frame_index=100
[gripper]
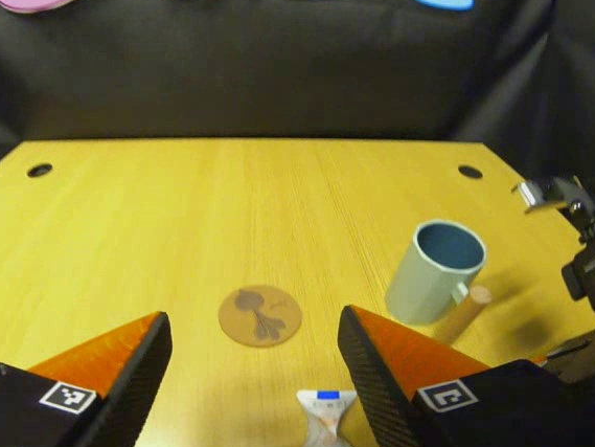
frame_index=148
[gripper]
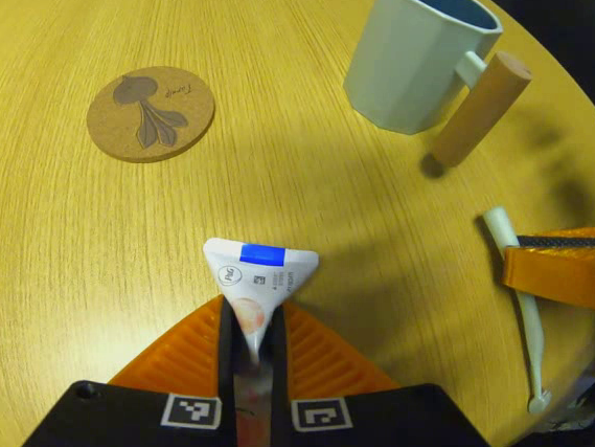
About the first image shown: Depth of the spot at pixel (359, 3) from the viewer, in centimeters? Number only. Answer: 49.2
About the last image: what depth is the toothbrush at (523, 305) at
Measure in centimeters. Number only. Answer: 16.6
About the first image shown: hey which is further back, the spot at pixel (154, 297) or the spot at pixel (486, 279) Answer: spot at pixel (486, 279)
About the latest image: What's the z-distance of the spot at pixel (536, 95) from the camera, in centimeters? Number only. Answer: 28.9
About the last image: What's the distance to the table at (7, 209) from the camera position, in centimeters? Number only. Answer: 14.1
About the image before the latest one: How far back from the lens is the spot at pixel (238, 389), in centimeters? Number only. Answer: 24.9
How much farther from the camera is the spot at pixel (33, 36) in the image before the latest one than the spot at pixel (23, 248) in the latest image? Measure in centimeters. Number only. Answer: 24.1
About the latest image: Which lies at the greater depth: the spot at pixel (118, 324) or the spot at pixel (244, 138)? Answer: spot at pixel (244, 138)
